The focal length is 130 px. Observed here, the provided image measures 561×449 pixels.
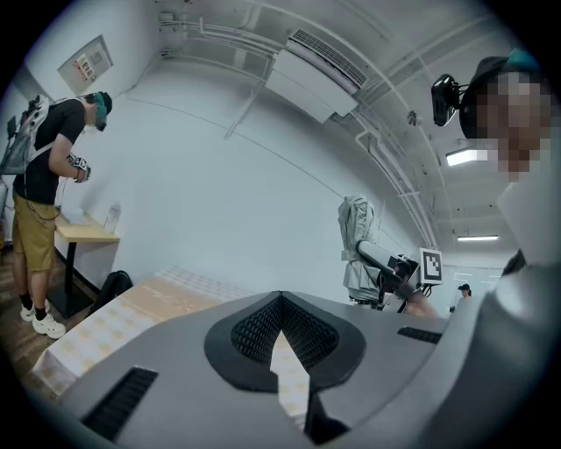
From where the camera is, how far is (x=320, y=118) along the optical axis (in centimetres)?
138.3

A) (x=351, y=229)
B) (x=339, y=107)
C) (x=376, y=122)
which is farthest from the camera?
(x=376, y=122)

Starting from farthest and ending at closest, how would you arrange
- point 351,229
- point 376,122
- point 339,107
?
point 376,122, point 339,107, point 351,229

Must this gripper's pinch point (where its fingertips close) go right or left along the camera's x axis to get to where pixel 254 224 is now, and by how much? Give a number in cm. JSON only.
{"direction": "left", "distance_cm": 24.4}

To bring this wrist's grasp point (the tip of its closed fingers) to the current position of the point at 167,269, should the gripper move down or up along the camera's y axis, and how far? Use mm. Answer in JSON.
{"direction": "down", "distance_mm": 266}

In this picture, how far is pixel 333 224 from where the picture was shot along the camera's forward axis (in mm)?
1583

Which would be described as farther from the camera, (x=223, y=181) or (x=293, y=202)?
(x=293, y=202)

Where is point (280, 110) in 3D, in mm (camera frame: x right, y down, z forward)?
(14, -1534, 1450)

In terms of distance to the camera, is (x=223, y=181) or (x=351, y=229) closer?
(x=351, y=229)

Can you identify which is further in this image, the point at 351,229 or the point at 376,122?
the point at 376,122

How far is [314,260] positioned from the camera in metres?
1.437

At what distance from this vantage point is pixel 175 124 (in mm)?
961

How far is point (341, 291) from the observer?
1.575m

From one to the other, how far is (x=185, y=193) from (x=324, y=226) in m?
1.493

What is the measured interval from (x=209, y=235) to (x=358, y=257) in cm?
113.4

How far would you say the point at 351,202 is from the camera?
250 mm

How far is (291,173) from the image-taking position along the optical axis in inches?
55.70

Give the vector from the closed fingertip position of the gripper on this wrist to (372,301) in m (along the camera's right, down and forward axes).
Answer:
(0.151, 0.077, 0.071)

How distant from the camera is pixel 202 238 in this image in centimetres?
103.7

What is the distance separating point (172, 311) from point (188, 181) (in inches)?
41.09

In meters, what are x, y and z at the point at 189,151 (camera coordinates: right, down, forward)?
(-0.864, -0.710, 1.027)

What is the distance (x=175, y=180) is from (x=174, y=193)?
124 mm

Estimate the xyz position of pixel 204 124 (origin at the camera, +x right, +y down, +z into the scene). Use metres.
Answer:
(-0.789, -1.053, 1.081)

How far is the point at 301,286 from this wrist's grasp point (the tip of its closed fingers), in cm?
140.7

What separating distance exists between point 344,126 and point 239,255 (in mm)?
2403

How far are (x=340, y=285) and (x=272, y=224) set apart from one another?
48.27 inches

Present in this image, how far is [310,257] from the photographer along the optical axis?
1422 mm
